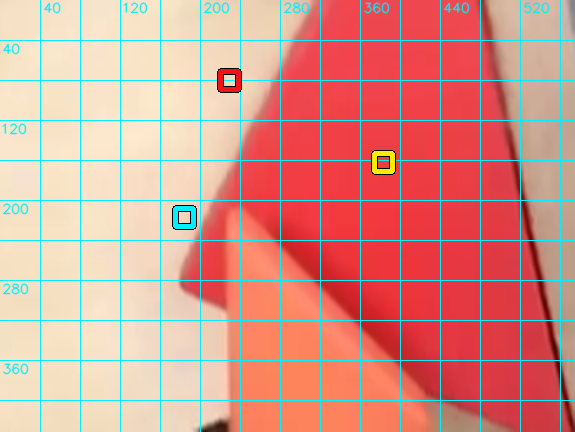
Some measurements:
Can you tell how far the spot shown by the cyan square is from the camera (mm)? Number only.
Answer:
138
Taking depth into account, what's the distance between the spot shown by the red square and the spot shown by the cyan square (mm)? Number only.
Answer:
21
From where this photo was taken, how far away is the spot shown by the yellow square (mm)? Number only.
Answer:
136
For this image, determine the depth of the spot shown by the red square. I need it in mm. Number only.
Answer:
132
